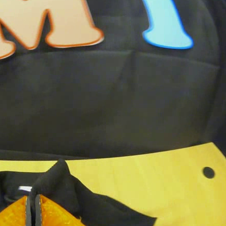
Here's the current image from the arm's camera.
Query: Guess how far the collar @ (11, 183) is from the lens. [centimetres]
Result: 31.7 centimetres.
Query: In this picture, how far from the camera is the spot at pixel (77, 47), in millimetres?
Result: 427 millimetres.
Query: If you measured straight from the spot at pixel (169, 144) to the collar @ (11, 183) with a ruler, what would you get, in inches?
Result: 20.8 inches.
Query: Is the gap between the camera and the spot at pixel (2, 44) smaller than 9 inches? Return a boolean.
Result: False
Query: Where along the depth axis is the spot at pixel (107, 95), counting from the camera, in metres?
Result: 0.492 metres.
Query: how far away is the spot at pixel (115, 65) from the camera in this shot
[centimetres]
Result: 46.8 centimetres.
